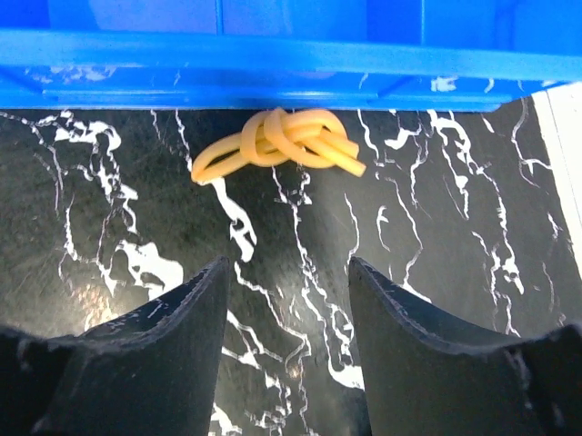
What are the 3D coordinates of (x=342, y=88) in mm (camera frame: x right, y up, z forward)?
(23, 65, 174)

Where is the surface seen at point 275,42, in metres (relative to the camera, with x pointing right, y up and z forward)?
(-0.006, 0.057, 0.113)

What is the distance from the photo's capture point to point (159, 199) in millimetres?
194

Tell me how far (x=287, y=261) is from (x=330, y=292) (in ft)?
0.110

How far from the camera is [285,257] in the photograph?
0.691 feet

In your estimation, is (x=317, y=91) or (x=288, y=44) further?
(x=317, y=91)

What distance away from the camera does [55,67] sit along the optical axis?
13.6 centimetres

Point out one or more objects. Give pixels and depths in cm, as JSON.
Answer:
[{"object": "knotted yellow tube", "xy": [277, 145], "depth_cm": 17.7}, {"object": "blue bin", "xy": [273, 50], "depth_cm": 11.3}]

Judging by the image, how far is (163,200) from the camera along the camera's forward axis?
0.194 meters

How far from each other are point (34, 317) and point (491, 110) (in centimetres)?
29.0

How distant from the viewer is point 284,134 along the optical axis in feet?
0.581

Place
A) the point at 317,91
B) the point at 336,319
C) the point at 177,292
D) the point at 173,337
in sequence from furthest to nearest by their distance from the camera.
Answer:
the point at 336,319
the point at 317,91
the point at 177,292
the point at 173,337

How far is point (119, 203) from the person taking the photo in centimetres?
19.0

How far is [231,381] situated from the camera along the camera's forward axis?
0.699ft

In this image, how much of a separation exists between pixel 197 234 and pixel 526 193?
214mm

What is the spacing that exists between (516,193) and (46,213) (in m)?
0.282

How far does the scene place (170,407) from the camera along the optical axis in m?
0.076

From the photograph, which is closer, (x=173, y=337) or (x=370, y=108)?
(x=173, y=337)
